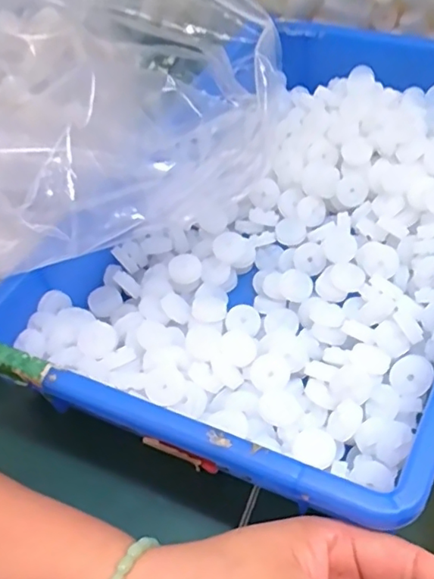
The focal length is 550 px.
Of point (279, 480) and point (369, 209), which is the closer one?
point (279, 480)

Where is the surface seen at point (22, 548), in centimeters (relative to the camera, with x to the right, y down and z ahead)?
(-7.8, 10.4, 21.7)

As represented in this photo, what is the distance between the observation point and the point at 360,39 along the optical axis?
46.0 centimetres

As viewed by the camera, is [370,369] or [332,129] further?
[332,129]

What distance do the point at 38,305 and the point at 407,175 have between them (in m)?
0.243

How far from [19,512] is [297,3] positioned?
0.449m

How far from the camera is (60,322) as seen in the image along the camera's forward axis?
1.066ft

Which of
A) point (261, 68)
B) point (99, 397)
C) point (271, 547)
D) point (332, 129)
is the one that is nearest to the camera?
point (271, 547)

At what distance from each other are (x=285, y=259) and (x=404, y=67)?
7.79 inches

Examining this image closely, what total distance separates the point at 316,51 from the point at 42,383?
0.351 m

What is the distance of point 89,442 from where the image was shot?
12.52 inches

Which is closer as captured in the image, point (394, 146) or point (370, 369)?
point (370, 369)

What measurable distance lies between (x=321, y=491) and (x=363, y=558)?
3.0cm

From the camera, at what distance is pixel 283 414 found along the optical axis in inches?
11.10

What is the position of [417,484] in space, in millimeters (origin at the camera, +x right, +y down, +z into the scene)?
(80, 78, 209)

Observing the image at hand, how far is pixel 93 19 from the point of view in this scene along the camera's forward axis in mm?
389

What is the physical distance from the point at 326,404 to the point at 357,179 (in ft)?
0.578

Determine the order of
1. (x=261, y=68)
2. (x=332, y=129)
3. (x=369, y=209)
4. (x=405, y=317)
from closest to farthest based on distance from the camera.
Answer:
(x=405, y=317)
(x=261, y=68)
(x=369, y=209)
(x=332, y=129)

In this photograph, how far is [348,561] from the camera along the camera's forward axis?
0.204 m

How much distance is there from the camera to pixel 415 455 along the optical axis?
0.717 ft

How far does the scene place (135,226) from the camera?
380 mm

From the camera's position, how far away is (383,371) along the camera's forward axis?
282mm

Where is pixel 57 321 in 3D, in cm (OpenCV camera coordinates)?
(-9.1, 2.0, 32.6)
